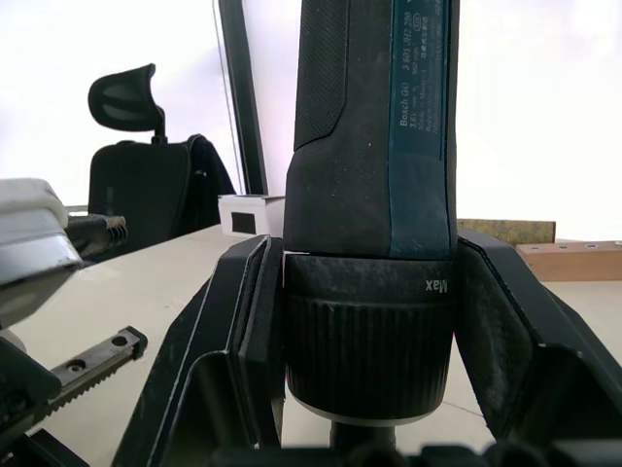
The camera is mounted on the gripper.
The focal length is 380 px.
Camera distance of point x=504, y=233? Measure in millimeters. Approx. 518 mm.
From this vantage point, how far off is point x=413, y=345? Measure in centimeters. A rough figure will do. Approx. 7 cm.
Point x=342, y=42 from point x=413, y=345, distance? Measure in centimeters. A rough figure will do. Approx. 6 cm.
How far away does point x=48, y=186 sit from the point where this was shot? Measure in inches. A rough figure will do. Approx. 4 in.
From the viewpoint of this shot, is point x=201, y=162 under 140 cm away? Yes.
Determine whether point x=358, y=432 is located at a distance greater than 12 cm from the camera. No.
